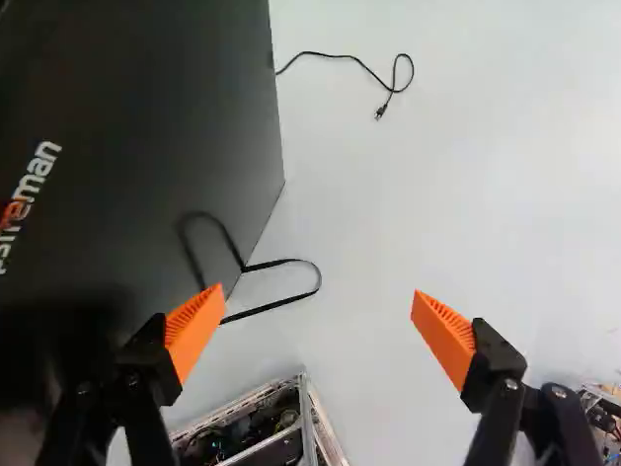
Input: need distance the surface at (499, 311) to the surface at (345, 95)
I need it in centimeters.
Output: approx 104.1 cm
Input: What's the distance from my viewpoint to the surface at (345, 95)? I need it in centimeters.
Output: It's about 90.2 cm away.
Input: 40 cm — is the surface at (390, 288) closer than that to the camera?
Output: no
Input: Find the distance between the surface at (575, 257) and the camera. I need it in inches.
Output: Somewhere near 37.3 in.
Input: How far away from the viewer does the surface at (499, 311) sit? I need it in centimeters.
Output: I'd estimate 89.4 cm.
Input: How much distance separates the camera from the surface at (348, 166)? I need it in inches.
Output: About 34.8 in from the camera.
